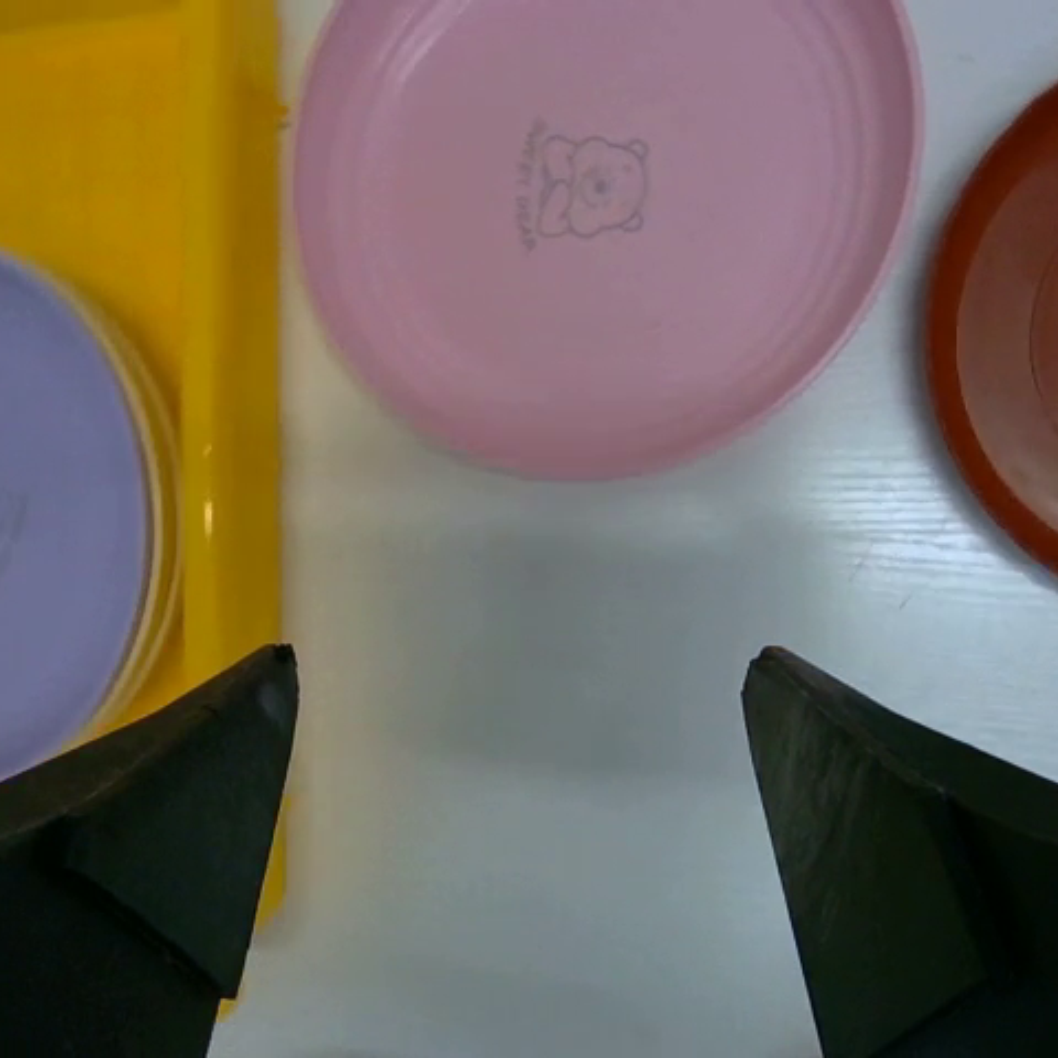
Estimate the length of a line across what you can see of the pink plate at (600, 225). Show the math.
True size ≈ 19.3 cm
Edges: (300, 239), (895, 239)
Size in the image = 895 − 300 = 595 px
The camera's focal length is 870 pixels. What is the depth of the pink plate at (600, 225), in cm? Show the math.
Depth = focal length × true size ÷ size in the image = 870 × 19.3 ÷ 595 = 28.2 cm
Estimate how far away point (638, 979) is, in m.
0.296
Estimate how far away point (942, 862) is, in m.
0.079
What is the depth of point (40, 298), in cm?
29.5
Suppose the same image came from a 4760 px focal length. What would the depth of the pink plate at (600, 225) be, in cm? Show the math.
Depth = focal length × true size ÷ size in the image = 4760 × 19.3 ÷ 595 = 154.4 cm
